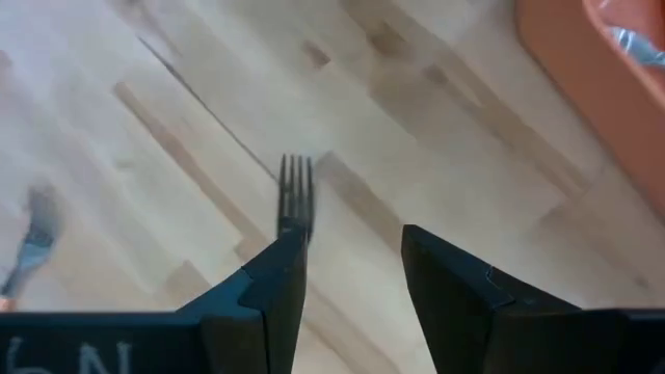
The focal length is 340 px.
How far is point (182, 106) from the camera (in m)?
0.25
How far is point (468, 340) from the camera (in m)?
0.07
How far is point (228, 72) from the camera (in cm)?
24.4
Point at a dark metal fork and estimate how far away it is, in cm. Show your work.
Pixel: (296, 178)
Endpoints: (278, 198), (314, 198)
Size in the image = 314 - 278 = 36 px
True size: about 2.5 cm
Depth = focal length * true size / size in the image = 340 * 2.5 / 36 = 23.6 cm
